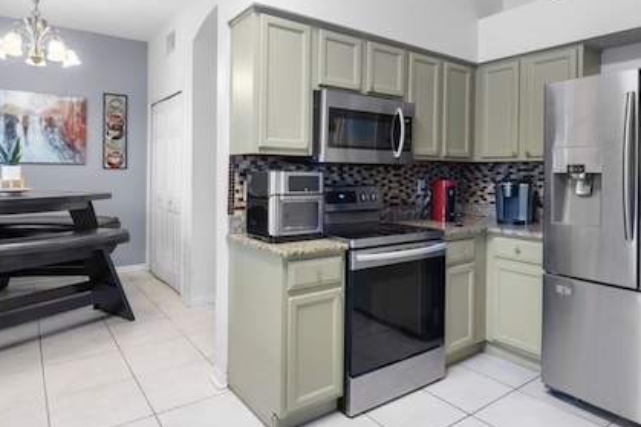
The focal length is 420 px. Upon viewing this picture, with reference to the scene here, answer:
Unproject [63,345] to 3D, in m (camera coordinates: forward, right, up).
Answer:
(3.08, -1.87, -0.94)

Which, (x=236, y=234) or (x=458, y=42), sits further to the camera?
(x=458, y=42)

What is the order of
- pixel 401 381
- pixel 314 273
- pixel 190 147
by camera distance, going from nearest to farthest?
pixel 314 273 < pixel 401 381 < pixel 190 147

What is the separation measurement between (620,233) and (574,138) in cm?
52

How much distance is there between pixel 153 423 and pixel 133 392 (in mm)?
363

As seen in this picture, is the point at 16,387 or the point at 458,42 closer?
the point at 16,387

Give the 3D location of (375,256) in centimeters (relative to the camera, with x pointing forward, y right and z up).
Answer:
(224, 28, -21)

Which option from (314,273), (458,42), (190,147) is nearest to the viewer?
(314,273)

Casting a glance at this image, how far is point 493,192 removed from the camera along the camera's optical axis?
3462 millimetres

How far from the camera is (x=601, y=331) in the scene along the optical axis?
227 centimetres

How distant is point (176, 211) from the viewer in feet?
13.9

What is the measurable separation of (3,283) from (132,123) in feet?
6.90

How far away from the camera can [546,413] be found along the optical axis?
2.36 meters

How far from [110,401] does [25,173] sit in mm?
3136

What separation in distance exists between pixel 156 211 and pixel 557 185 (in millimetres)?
3982

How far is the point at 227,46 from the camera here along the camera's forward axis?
7.68 ft

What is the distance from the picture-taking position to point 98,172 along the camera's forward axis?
470 cm

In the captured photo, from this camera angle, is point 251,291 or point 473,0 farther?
point 473,0

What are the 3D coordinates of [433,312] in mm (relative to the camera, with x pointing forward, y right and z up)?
(2591, 664, -572)

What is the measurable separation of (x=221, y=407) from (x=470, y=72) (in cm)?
285

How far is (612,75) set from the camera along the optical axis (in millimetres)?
2096

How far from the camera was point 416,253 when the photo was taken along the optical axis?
7.90ft

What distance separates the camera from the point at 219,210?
8.21 ft
